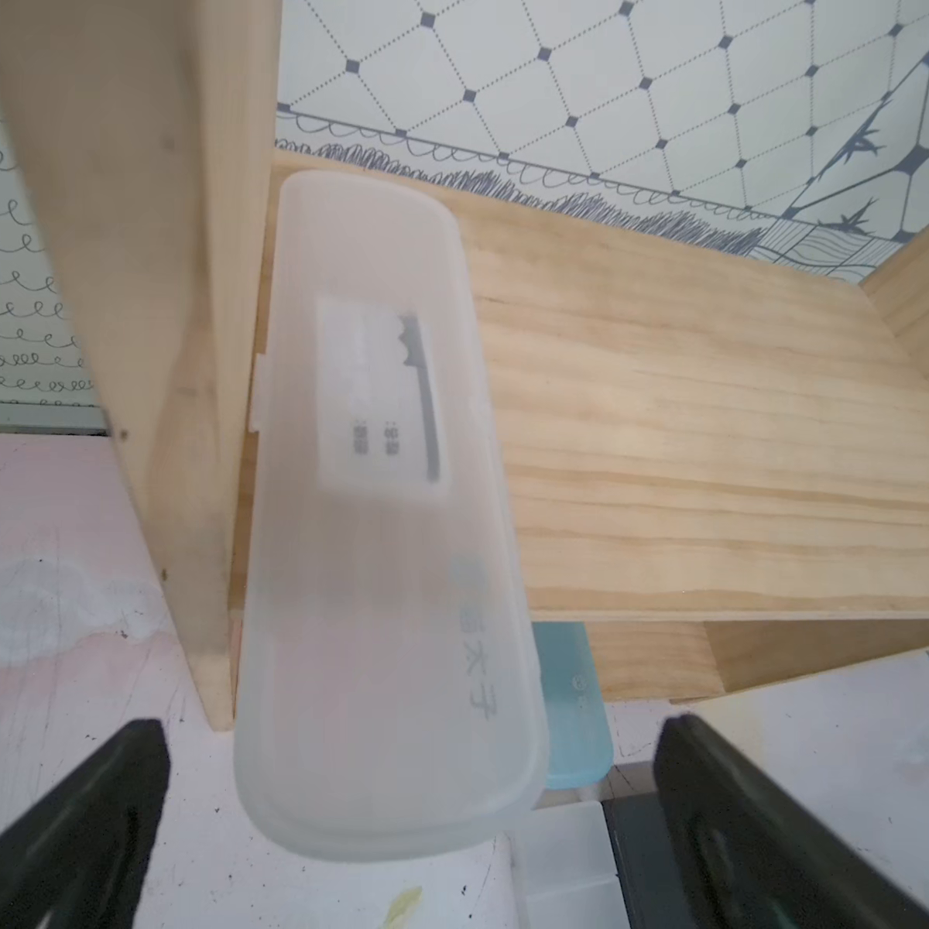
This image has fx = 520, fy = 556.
gripper tip distance to the light blue case @ (569, 675)	306 millimetres
fingertip-to-frosted case @ (388, 704) distance	23 millimetres
